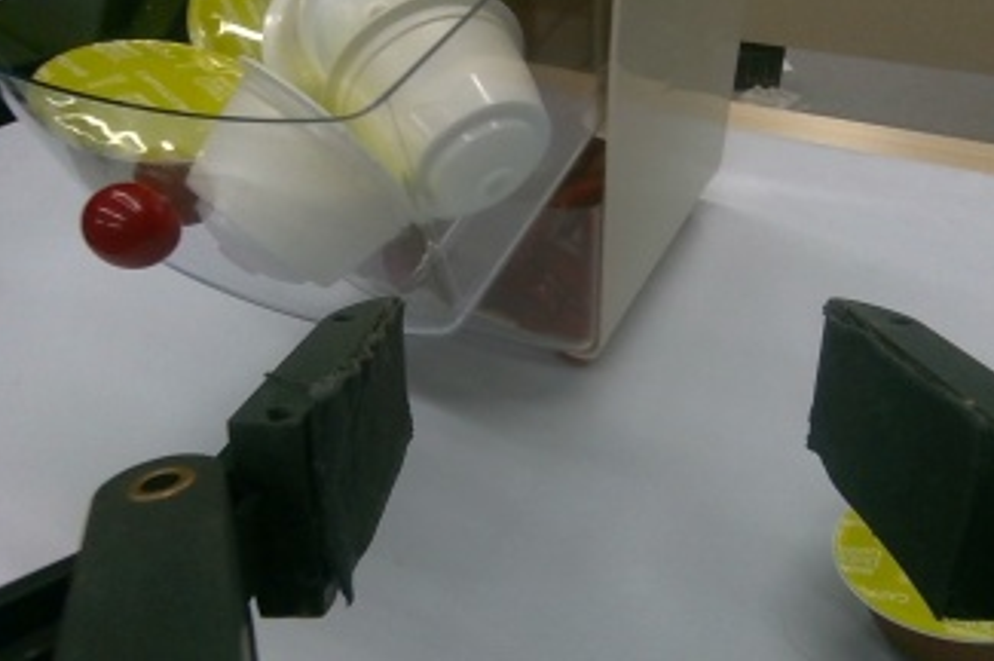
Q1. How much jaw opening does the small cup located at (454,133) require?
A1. Approx. 1.8 in.

